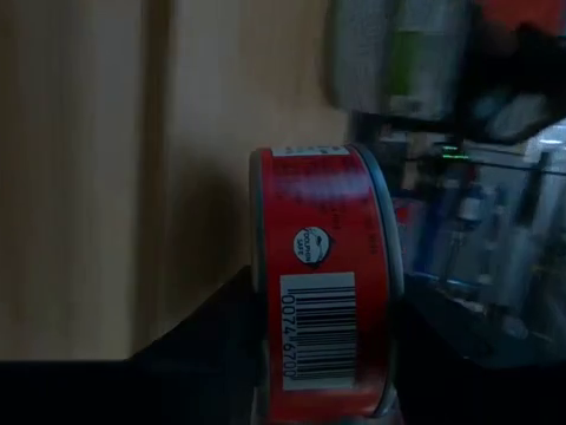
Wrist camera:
<question>Is the camera more than 4.5 centimetres away from pixel (153, 53)? Return a boolean.</question>
<answer>True</answer>
<question>Give me the depth of pixel (511, 300). Roughly is fine.</question>
<answer>383 centimetres.</answer>
<question>How long would a straight line from pixel (153, 53) to pixel (501, 203) be? Roughly is fine.</question>
<answer>426 centimetres.</answer>
<question>Need depth of pixel (228, 200) from the camera. Roughly is fine.</question>
<answer>15 centimetres.</answer>
<question>How far from the camera would you say pixel (304, 242) is? Roughly is fine.</question>
<answer>8 centimetres.</answer>
<question>Please report the distance between the lens and pixel (501, 203). Roughly is fine.</question>
<answer>376 centimetres.</answer>
